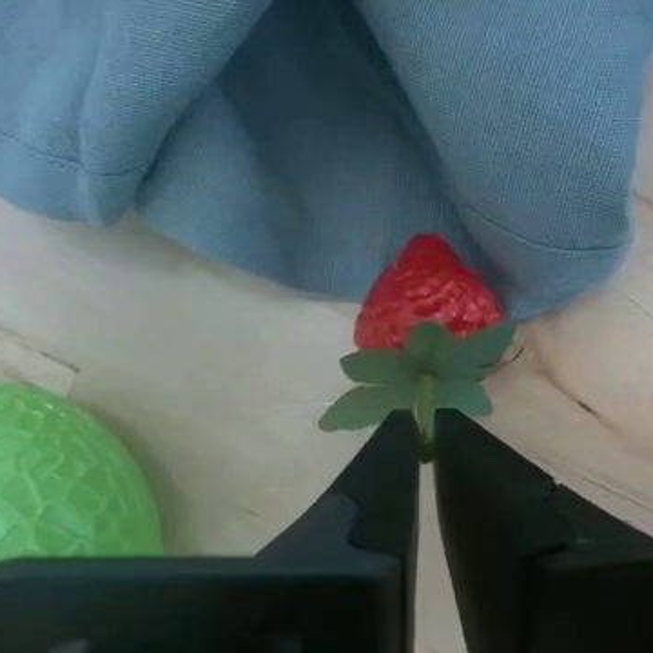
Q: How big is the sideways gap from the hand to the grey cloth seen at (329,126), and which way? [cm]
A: 2.0 cm to the left
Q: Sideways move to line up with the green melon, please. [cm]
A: 7.9 cm to the left
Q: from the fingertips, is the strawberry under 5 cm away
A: Yep
